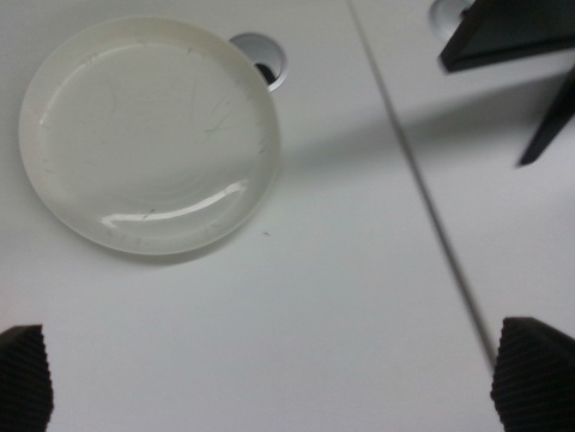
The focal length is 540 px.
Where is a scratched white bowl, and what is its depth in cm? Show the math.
Location: (151, 142)
Edges: (19, 136), (278, 136)
Span in the image = 278 - 19 = 259 px
Real span ≈ 19.1 cm
Depth = focal length * real span / span in the image = 540 * 19.1 / 259 = 39.8 cm
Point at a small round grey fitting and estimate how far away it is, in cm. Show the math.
Location: (260, 48)
Edges: (247, 34), (283, 79)
Span in the image = sqrt((283 - 247)^2 + (79 - 34)^2) = 58 px
Real span ≈ 4.9 cm
Depth = focal length * real span / span in the image = 540 * 4.9 / 58 = 45.6 cm
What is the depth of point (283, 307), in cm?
38.8
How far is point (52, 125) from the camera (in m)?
0.401
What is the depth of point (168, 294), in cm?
37.8
